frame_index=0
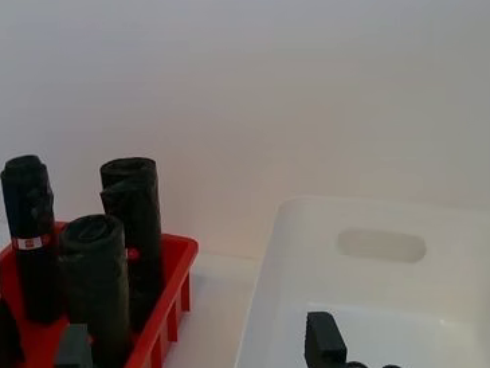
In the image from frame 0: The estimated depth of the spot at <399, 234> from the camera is 506 millimeters.
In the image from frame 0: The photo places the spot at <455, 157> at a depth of 537 millimeters.
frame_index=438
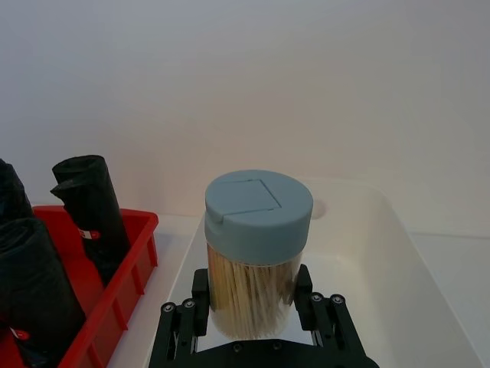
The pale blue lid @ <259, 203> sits 122 millimeters from the camera.
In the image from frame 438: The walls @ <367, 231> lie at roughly 360 millimeters from the camera.
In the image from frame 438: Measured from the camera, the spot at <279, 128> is 404 millimeters away.
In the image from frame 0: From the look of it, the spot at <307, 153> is 563 millimeters from the camera.
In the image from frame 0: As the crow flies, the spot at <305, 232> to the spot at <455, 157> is 164 millimeters.
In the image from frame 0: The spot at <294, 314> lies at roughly 519 millimeters from the camera.
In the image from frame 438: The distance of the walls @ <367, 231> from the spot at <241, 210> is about 290 millimeters.
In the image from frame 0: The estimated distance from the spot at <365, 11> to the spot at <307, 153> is 151 millimeters.
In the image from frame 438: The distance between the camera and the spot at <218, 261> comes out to 128 millimeters.
